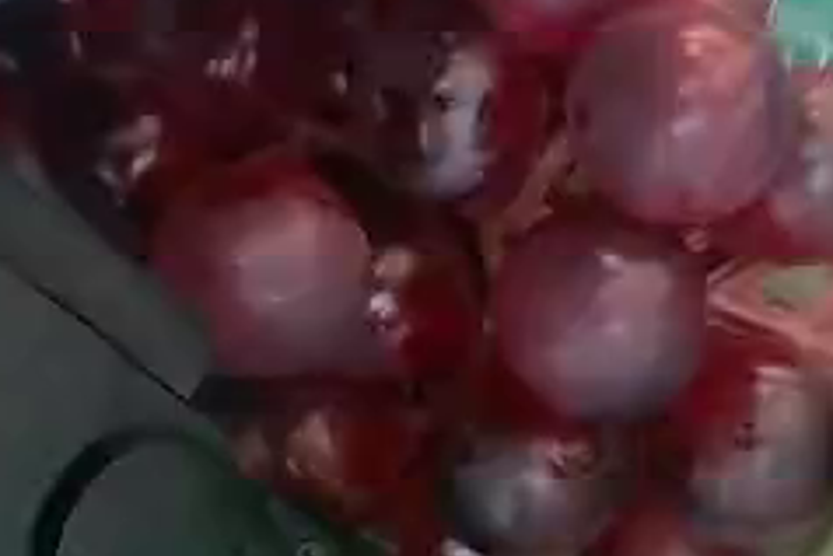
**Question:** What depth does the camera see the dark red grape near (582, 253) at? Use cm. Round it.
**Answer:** 11

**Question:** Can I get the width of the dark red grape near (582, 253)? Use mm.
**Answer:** 16

